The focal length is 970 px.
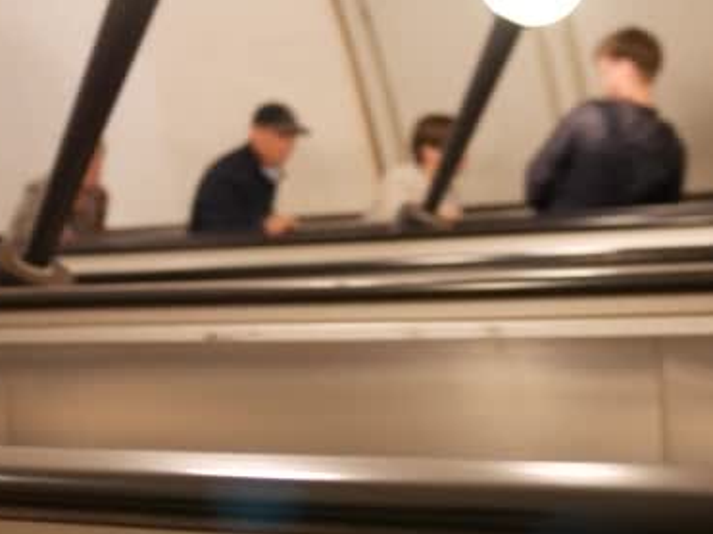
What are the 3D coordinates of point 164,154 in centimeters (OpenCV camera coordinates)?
(-175, -103, 892)

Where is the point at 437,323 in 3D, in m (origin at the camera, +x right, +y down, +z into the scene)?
(0.17, 0.12, 2.00)

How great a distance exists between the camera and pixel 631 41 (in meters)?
3.51

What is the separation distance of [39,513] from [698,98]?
20.7ft

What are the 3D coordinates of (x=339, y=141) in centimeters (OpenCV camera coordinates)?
(-14, -105, 807)

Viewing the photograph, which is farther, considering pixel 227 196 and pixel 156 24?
pixel 156 24

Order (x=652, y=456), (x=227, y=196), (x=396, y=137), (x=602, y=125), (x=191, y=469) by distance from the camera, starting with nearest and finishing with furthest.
(x=191, y=469) → (x=652, y=456) → (x=602, y=125) → (x=227, y=196) → (x=396, y=137)

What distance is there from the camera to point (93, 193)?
532 centimetres

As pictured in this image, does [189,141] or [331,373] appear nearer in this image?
[331,373]

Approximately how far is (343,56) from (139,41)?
6.08 m

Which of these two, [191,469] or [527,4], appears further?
[527,4]

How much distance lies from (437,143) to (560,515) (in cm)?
416

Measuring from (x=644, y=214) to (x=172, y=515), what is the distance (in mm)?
2142

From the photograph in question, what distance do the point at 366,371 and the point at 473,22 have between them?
5.33 metres

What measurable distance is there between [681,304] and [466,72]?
19.0 ft

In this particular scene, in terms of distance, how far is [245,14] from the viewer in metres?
7.91

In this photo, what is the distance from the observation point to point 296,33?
7838 millimetres

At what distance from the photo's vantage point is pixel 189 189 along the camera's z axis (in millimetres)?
8938

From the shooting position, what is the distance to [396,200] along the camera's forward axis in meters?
4.96

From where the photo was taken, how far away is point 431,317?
1993mm

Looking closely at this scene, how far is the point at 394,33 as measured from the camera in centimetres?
748

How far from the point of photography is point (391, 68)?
7616mm

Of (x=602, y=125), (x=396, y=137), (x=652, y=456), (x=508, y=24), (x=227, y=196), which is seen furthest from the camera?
(x=396, y=137)
